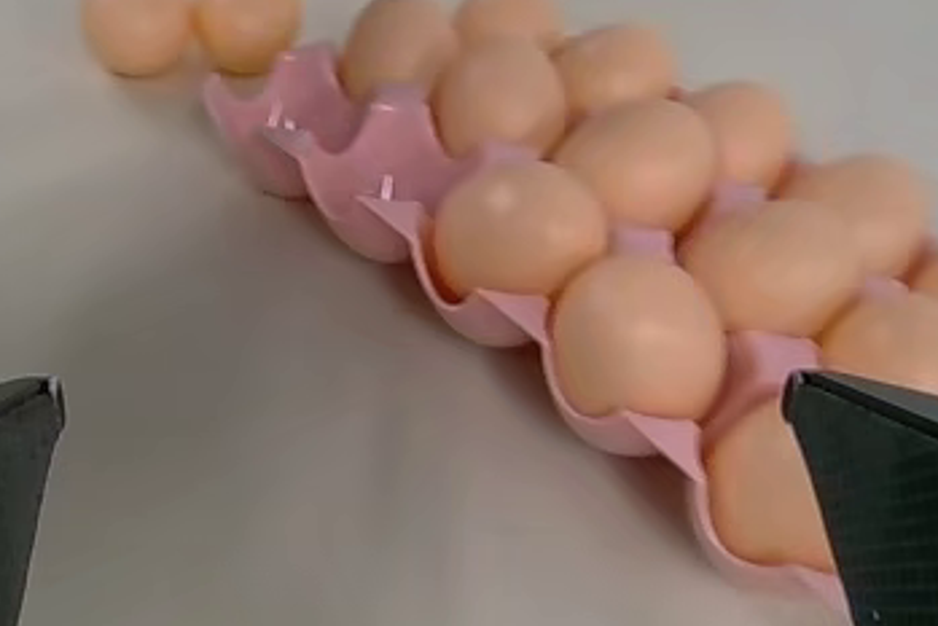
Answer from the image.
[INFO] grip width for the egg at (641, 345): 4.1cm
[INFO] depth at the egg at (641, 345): 24.3cm
